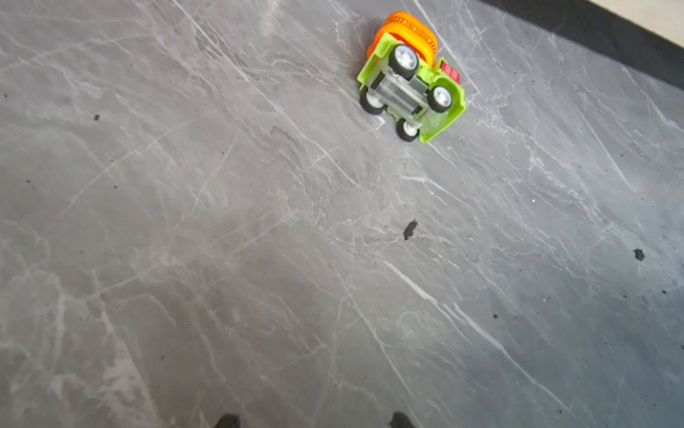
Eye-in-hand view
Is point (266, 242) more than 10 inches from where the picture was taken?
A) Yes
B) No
B) No
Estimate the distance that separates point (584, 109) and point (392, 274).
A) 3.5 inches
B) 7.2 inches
B) 7.2 inches
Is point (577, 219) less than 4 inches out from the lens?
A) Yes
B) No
B) No
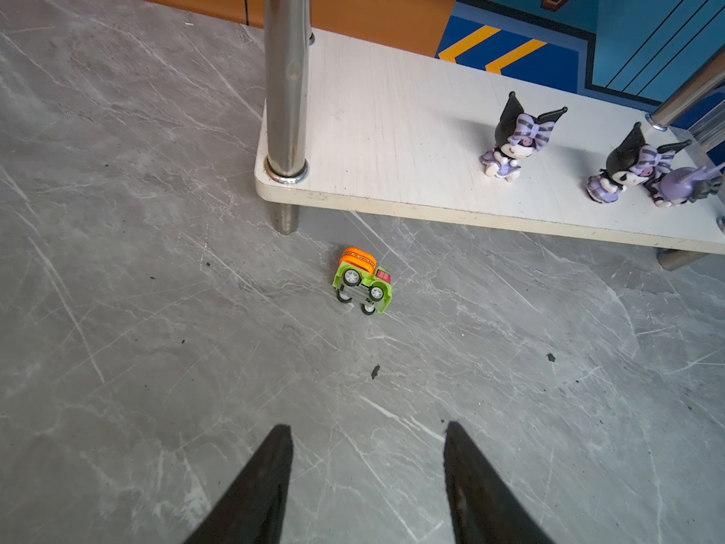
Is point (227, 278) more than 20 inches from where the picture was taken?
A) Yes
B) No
B) No
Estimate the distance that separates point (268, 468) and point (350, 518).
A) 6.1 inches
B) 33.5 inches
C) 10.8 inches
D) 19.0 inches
A) 6.1 inches
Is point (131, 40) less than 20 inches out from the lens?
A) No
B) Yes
B) Yes
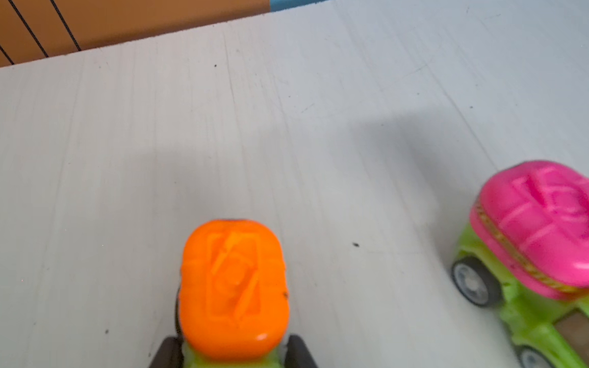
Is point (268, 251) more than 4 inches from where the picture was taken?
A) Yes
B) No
B) No
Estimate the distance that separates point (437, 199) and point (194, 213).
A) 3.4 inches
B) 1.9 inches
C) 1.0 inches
A) 3.4 inches
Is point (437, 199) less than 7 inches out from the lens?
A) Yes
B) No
A) Yes
